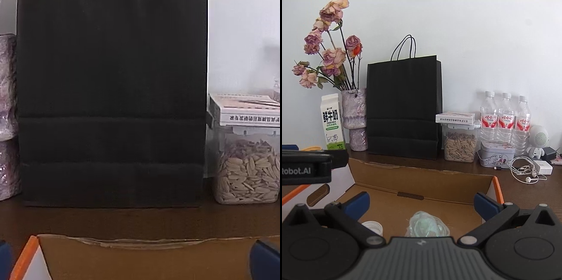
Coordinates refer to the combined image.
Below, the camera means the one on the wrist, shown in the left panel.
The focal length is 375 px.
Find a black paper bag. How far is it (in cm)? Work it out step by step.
Location: (111, 86)
Edges: (17, 56), (206, 56)
Span in pixels = 206 - 17 = 189 px
Physical span ≈ 24.6 cm
Depth = focal length * physical span / span in pixels = 375 * 24.6 / 189 = 48.8 cm
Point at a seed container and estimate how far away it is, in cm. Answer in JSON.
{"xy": [249, 161], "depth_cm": 49.6}
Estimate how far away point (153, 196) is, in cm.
51.4
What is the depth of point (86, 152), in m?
0.503
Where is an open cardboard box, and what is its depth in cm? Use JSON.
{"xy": [209, 246], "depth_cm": 30.6}
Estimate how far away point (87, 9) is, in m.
0.457
